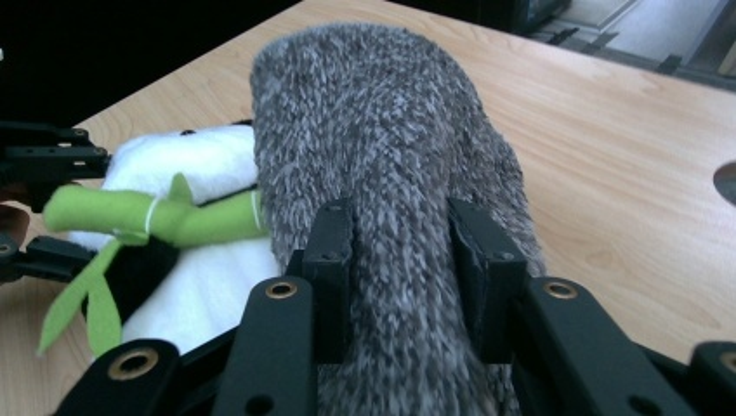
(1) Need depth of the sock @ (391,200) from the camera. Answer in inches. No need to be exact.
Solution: 4 in
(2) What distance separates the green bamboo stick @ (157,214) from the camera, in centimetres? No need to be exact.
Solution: 14 cm
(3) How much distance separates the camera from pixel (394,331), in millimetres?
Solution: 74 mm
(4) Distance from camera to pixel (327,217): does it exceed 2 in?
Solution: Yes
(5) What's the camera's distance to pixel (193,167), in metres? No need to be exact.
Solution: 0.18 m
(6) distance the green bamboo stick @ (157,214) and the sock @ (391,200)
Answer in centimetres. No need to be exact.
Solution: 10 cm
